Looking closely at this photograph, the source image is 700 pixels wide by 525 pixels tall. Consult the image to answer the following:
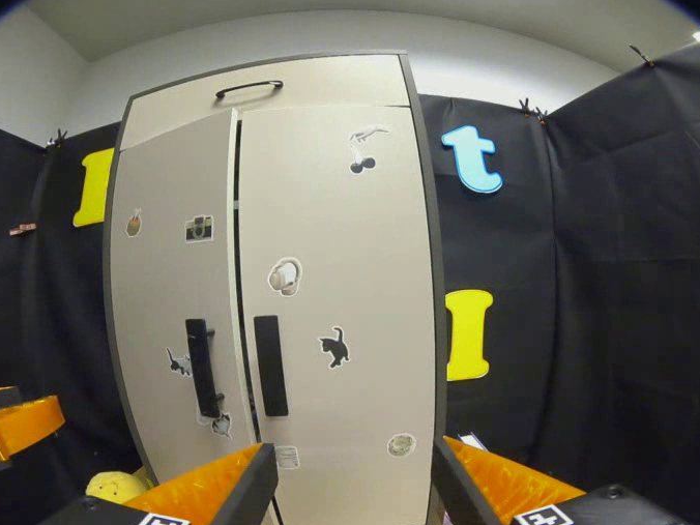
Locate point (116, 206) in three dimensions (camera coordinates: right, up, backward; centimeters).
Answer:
(-38.4, 11.8, -44.6)

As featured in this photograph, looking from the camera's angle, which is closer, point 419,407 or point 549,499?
point 549,499

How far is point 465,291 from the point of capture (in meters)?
1.00

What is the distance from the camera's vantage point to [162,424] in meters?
0.40

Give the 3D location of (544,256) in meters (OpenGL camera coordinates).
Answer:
(0.682, 0.042, -1.027)

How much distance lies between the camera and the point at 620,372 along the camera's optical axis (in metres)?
0.69

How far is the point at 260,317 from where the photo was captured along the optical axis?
1.321 ft

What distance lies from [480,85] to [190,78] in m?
1.12

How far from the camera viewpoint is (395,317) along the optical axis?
42.9cm

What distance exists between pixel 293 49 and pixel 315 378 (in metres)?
1.48

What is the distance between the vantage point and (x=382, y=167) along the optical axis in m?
0.45

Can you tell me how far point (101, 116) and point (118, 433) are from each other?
4.910ft

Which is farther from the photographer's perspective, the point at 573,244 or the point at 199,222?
the point at 573,244

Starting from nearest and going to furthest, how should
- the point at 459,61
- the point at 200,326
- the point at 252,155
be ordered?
the point at 200,326 < the point at 252,155 < the point at 459,61

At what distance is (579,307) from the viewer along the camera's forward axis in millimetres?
914

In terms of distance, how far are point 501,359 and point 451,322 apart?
24.4 cm

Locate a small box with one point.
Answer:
[471,440]

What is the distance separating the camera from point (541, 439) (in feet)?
3.11
